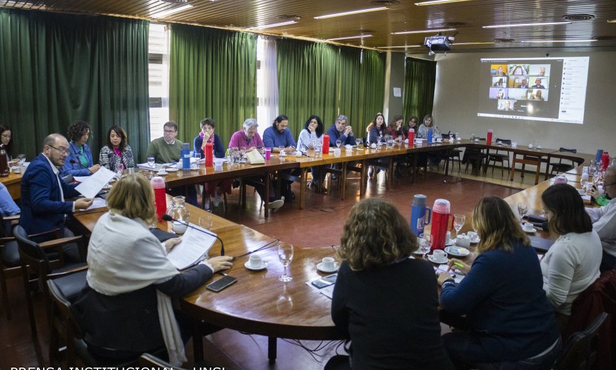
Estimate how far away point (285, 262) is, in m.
2.172
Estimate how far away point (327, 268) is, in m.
2.285
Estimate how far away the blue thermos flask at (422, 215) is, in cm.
272.5
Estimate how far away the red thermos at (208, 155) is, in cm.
500.8
